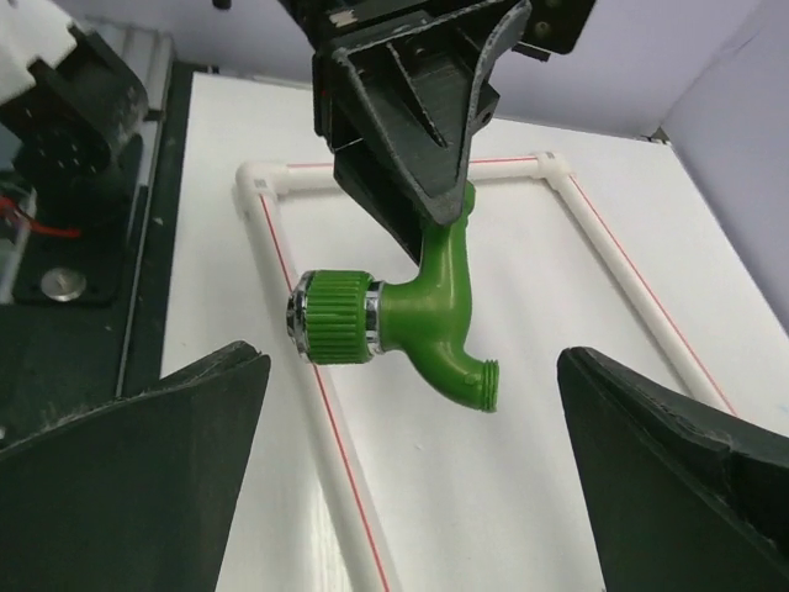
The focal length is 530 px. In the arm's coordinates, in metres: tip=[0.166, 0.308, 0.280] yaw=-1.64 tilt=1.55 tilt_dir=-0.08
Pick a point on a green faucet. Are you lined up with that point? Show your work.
Green faucet: pixel (356, 317)
Where the gripper would land if lowered straight down: (295, 563)
Error right in the picture ≈ -0.010 m (as if seen from straight overhead; perspective puts the point's pixel right of the landing spot)
Error up in the picture ≈ 0.042 m
Picture right, in the arm's axes = (cos(yaw), sin(yaw)) = (cos(-1.64), sin(-1.64)) = (-0.069, -0.998)
Picture up, in the arm's axes = (-sin(yaw), cos(yaw)) = (0.998, -0.069)
Move = error right × picture right + error up × picture up = -0.010 × (-0.069, -0.998) + 0.042 × (0.998, -0.069) = (0.043, 0.007) m
Goal = tip + move = (0.166, 0.308) + (0.043, 0.007) = (0.209, 0.315) m
Length of the move = √(0.043² + 0.007²) = 0.044 m
Lined up (within 0.02 m)? 0.044 ≥ 0.02, so no
